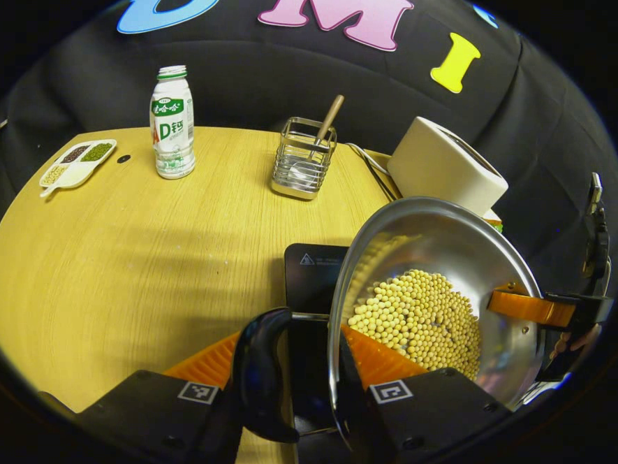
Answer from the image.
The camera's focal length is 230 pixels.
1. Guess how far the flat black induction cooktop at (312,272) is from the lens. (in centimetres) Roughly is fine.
19 cm
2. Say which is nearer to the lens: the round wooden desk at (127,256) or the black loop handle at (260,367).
the black loop handle
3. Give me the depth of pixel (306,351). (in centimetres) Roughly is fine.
14 cm
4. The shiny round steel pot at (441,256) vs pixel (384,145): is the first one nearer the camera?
yep
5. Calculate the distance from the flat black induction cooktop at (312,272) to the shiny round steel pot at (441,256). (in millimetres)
142 mm
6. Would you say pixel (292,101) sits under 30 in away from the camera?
yep
